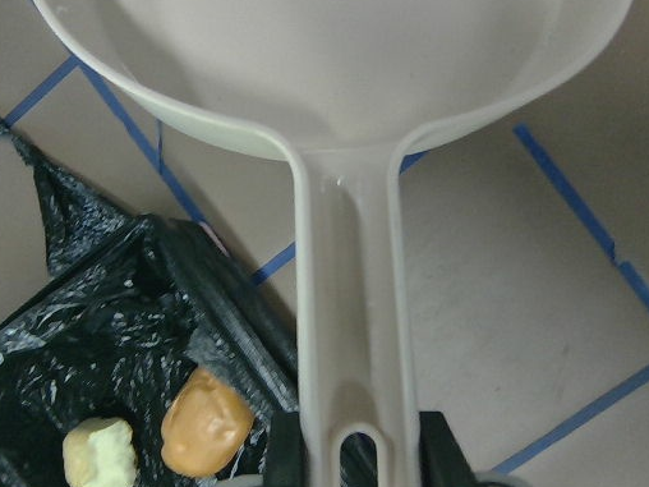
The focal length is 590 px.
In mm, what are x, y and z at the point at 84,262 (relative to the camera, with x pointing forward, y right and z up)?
(410, -167, -13)

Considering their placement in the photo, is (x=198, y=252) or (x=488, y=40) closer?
(x=488, y=40)

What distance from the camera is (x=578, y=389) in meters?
0.458

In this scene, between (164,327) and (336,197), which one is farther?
(164,327)

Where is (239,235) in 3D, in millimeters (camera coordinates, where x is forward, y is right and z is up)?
(483, -70, 6)

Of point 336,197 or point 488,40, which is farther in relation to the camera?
point 488,40

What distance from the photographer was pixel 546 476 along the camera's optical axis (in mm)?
466

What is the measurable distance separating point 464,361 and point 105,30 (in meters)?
0.359

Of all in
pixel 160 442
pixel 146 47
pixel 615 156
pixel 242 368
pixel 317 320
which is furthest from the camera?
pixel 160 442

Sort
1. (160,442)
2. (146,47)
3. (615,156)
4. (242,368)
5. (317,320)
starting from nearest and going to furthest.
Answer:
(317,320) → (146,47) → (242,368) → (615,156) → (160,442)

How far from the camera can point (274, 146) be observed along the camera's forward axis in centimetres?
16.3

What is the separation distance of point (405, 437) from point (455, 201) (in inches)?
13.22

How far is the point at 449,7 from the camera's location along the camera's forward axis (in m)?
0.233

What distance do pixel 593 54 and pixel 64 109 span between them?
1.442ft

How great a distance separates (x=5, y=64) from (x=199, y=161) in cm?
19.1

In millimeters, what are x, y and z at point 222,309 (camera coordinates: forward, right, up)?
(403, -69, -45)

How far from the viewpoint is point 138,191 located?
492 millimetres

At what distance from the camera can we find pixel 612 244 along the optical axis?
1.464ft

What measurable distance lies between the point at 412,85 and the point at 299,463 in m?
0.153

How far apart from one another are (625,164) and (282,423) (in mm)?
387

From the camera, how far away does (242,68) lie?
0.229 meters

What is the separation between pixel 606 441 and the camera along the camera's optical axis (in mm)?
458

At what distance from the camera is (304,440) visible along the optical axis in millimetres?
143
